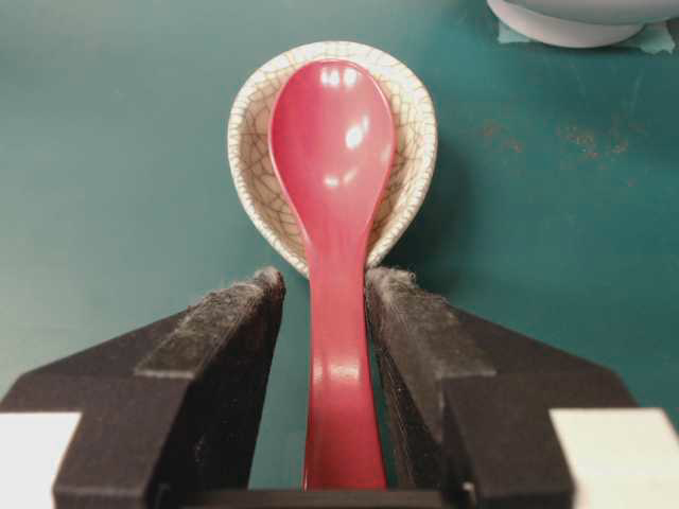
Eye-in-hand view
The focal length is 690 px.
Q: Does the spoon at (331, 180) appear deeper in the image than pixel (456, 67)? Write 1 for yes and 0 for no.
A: 0
